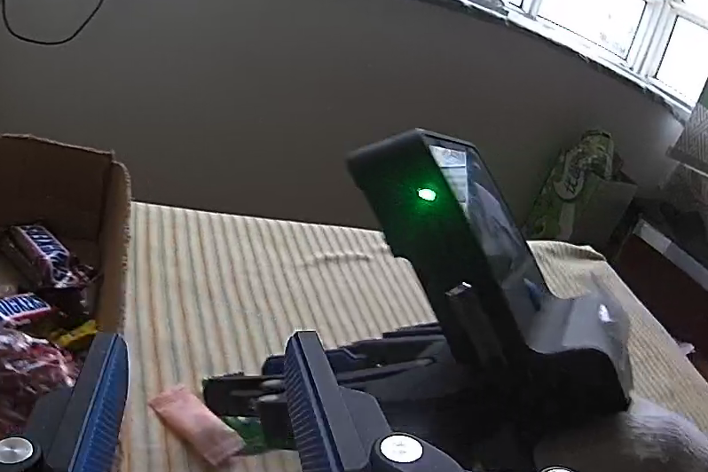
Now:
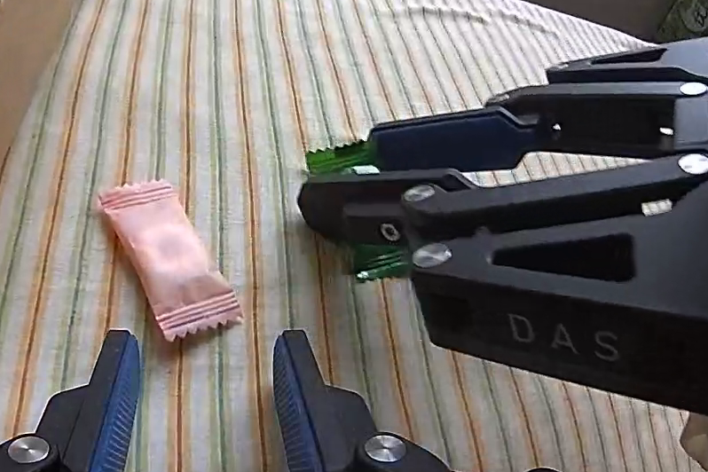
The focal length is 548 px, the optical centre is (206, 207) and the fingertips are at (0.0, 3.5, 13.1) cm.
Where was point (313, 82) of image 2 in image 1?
[259, 324]
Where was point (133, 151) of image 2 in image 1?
[163, 374]
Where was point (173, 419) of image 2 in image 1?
out of view
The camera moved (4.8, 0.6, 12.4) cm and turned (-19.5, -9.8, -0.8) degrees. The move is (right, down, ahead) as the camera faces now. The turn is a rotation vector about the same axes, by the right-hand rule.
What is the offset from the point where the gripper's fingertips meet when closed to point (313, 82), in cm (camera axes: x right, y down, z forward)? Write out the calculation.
Same point in image 1: (259, 324)
Lens distortion: too large to triangulate
Depth ≈ 19.6 cm
Right of the camera = (x - centre x) · depth / focal length = (313 - 206) · 19.6 / 548 = 3.8 cm
Down from the camera = (y - centre y) · depth / focal length = (82 - 207) · 19.6 / 548 = -4.5 cm
From the fingertips = (right, down, depth) - fingertips = (3.8, -4.5, 19.6) - (0.0, 3.5, 13.1) = (3.8, -8.0, 6.5) cm
Would closing now pinch that exact spot? no
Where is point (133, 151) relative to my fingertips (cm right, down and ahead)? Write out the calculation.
Same point in image 1: (163, 374)
Lens distortion: small
Corrected for the turn = (163, 374) rotated by (19.5, 9.8, 0.8) degrees = (257, 182)
Disparity in x = 257 - 133 = 124 px
Pixels from centre = 257 - 206 = 51 px
Depth = (focal length · move right - pixels from centre · move ahead) / disparity = (548 · 4.8 - 51 · 12.4) / 124 = (2630.4 - 632.4) / 124 = 1998 / 124 = 16.1 cm
Right of the camera = (x - centre x) · depth / focal length = (133 - 206) · 16.1 / 548 = -2.1 cm
Down from the camera = (y - centre y) · depth / focal length = (151 - 207) · 16.1 / 548 = -1.6 cm
From the fingertips = (right, down, depth) - fingertips = (-2.1, -1.6, 16.1) - (0.0, 3.5, 13.1) = (-2.1, -5.1, 3.0) cm
Would closing now pinch that exact spot? no
